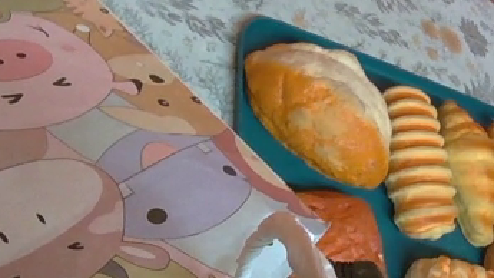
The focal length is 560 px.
> Answer down or up: on screen, which way is the teal tray located at (262,33) from the loaf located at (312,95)?
Up.
> Is the loaf too wide to grasp if the fingers open to 6 in? Return a boolean.
False
